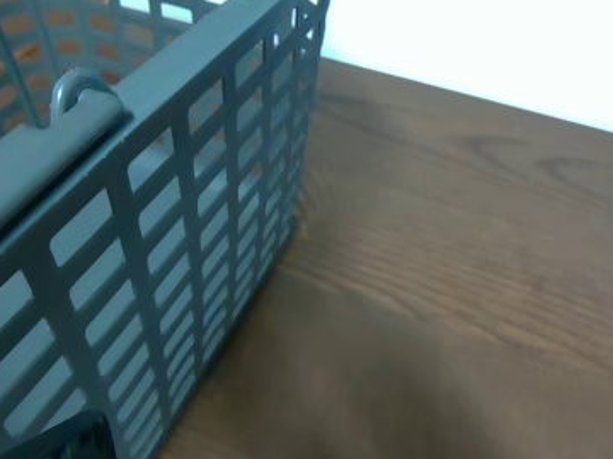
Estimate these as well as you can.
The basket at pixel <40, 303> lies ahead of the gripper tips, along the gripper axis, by 0.063 metres.
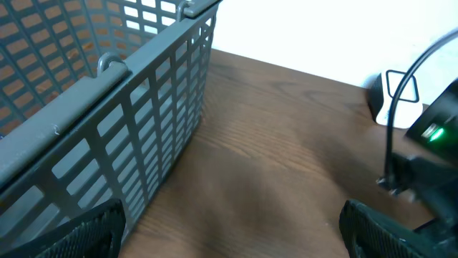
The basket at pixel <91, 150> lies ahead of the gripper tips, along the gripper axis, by 0.059 metres.
